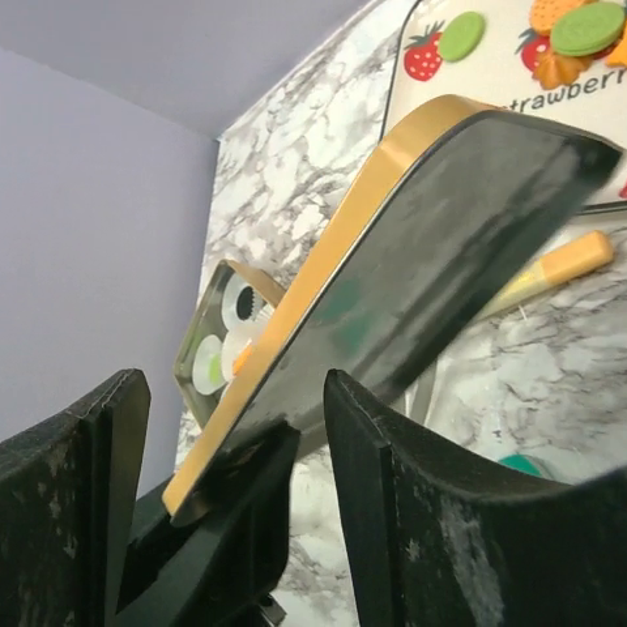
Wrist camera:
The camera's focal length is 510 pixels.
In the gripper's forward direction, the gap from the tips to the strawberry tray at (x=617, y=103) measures 25.2 cm.
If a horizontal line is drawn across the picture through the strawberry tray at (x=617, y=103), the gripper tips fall below it.
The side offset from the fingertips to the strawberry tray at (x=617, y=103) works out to 25.8 cm right.
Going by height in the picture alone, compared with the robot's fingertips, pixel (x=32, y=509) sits lower.
